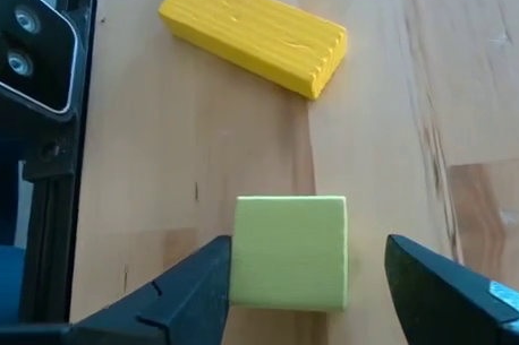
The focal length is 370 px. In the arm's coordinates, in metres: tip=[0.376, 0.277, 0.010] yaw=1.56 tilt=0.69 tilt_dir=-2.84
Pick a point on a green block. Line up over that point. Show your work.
Green block: pixel (289, 252)
Spot straight below the gripper: (315, 251)
Offset right in the image ~ -0.004 m
Offset up in the image ~ -0.002 m
Image right, in the arm's axes = (cos(yaw), sin(yaw)) = (cos(1.56), sin(1.56)) = (0.011, 1.000)
Image up, in the arm's axes = (-sin(yaw), cos(yaw)) = (-1.000, 0.011)
Move = offset right * image right + offset up * image up = -0.004 * (0.011, 1.000) + (-0.002) * (-1.000, 0.011) = (0.002, -0.004) m
New position = tip + move = (0.376, 0.277) + (0.002, -0.004) = (0.378, 0.273) m
Distance to move = sqrt(0.002**2 + (-0.004)**2) = 0.004 m
Lined up to begin with (within 0.02 m)? 0.004 < 0.02, so yes
